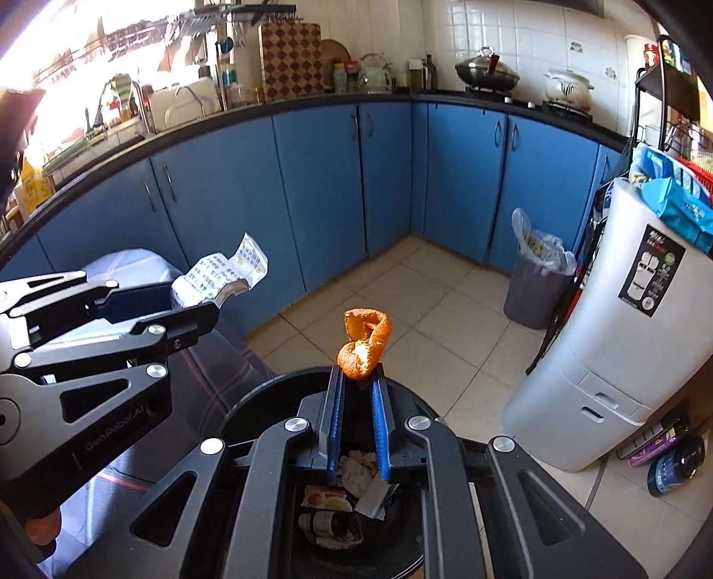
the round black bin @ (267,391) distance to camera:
25.3 centimeters.
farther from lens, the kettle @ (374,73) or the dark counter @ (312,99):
The kettle.
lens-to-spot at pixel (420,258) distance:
133.1 centimeters.
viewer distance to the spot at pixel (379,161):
104.1 centimeters.
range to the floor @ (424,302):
110.3 centimeters.
